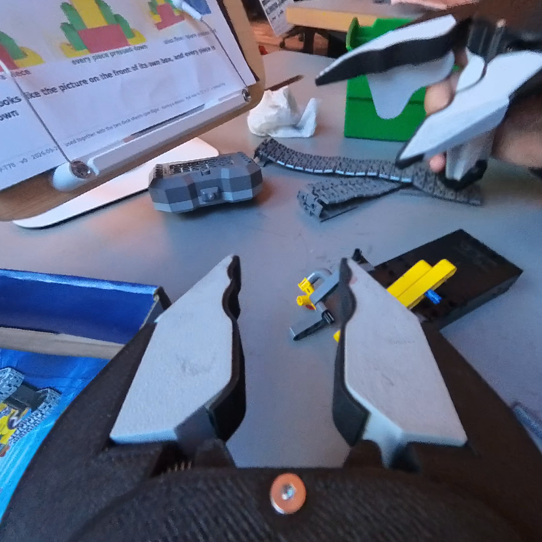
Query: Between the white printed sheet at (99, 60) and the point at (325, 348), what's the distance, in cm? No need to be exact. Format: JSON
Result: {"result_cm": 27}
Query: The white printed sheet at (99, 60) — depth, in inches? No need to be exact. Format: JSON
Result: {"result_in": 10}
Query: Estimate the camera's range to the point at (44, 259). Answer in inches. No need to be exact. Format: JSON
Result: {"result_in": 11}
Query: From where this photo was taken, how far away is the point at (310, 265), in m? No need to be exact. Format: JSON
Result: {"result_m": 0.25}
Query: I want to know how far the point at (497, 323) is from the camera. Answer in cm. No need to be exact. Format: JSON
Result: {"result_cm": 20}
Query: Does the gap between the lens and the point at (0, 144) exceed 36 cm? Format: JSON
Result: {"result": false}
